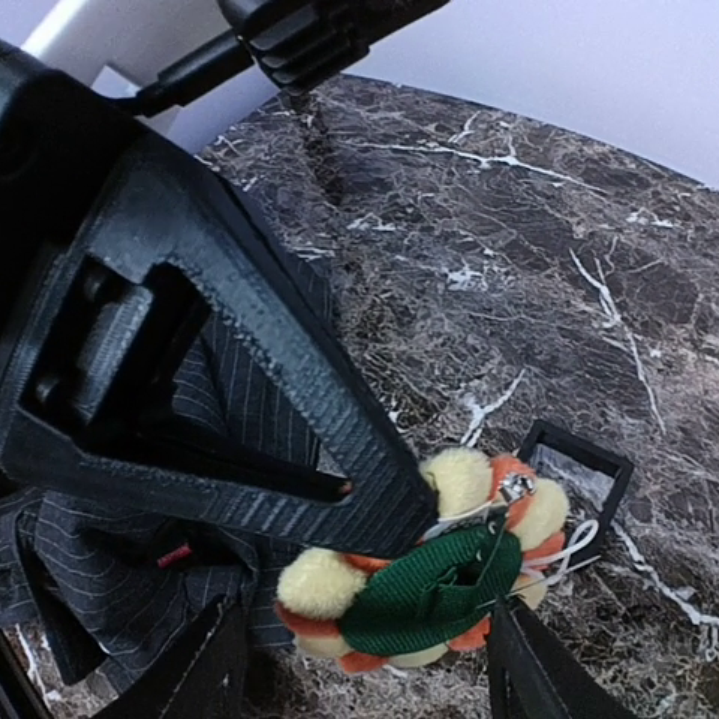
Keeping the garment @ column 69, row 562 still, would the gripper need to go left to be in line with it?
yes
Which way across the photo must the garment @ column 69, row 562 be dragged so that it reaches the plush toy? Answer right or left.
right
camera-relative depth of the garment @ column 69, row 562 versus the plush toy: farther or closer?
farther
